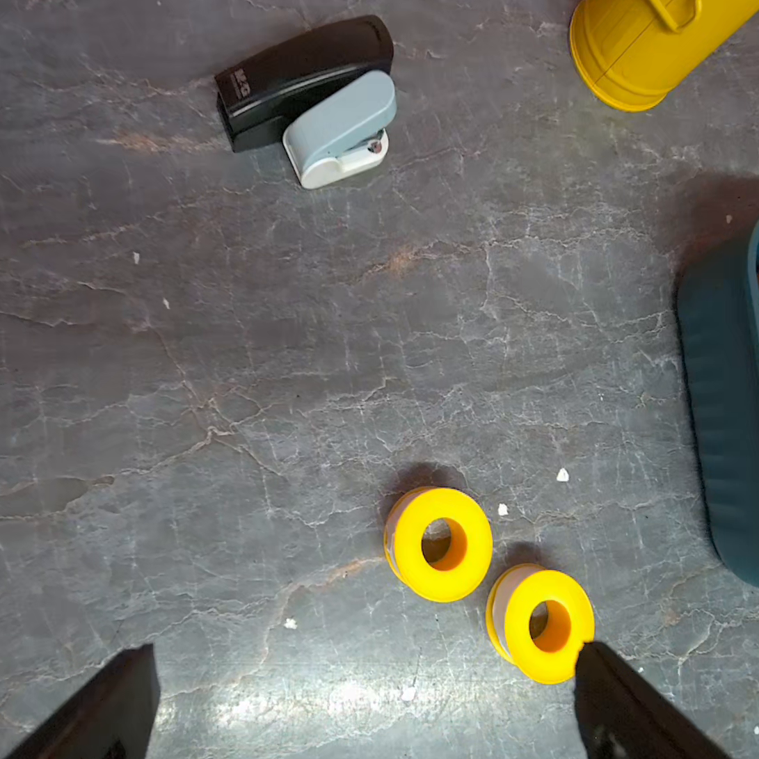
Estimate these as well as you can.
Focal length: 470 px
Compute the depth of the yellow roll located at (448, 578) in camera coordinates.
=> 10.2 inches
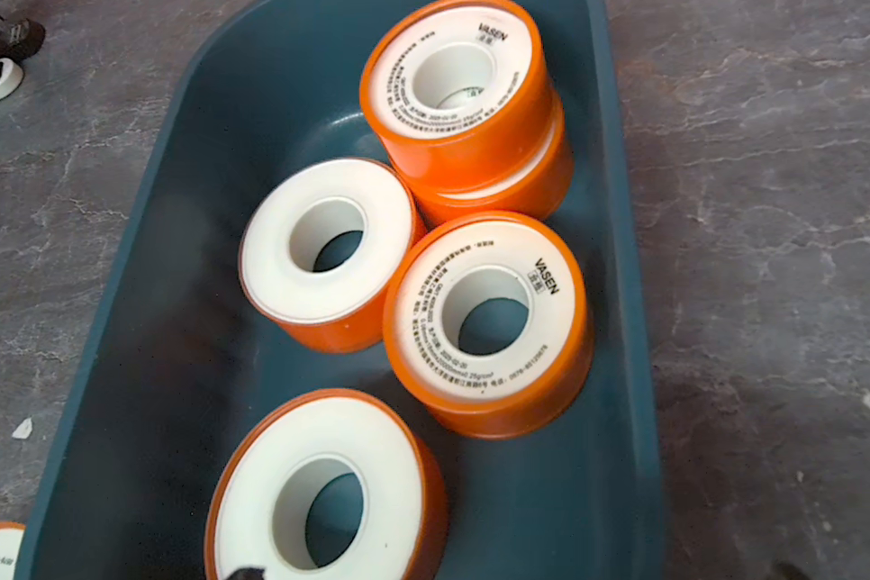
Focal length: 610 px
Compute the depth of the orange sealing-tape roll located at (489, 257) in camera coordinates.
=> 8.5 inches
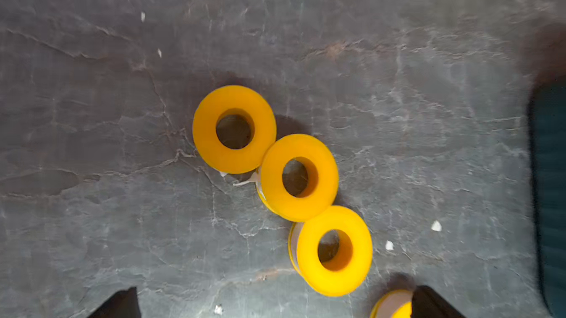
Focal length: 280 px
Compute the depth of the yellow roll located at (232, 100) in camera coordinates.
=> 7.8 inches
